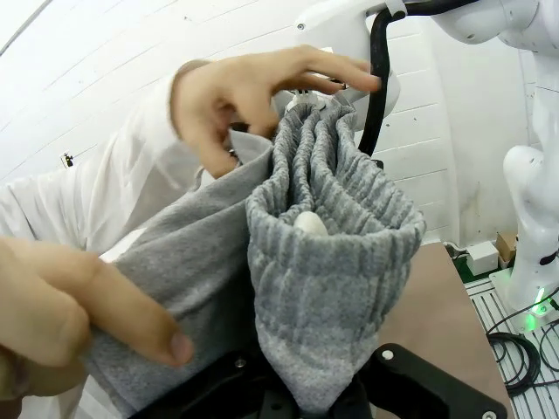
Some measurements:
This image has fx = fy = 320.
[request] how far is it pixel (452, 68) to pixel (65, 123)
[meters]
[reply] About 2.429m, straight-line.
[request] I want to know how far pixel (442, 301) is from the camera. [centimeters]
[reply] Looks like 60.0cm.
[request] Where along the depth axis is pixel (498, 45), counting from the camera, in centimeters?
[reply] It's about 124.1cm away.
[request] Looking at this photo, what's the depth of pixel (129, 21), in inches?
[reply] Roughly 57.2in.
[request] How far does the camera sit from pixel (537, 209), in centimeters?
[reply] It's about 51.0cm away.
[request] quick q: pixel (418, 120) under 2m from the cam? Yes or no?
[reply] yes
